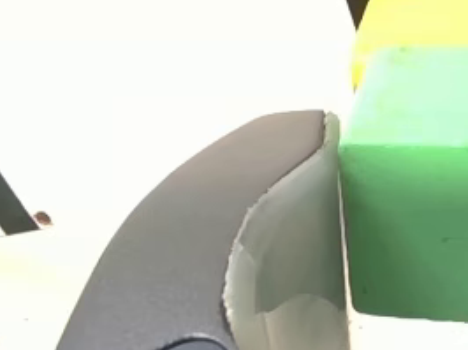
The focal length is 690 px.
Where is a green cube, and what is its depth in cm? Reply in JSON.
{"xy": [465, 164], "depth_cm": 10.3}
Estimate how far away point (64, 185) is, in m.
0.29
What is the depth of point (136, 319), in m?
0.08
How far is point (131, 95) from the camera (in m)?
0.26
